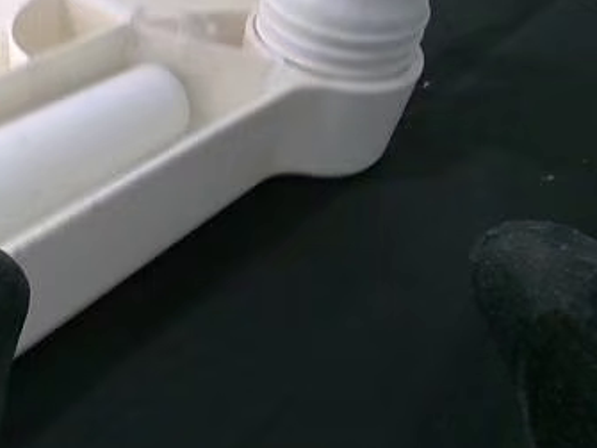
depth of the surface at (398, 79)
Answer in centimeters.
23.8 cm
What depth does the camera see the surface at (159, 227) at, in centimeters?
19.3 cm
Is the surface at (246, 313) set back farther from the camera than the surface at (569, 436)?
Yes
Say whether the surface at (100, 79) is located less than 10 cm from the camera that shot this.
No
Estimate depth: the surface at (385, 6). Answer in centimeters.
22.1 cm
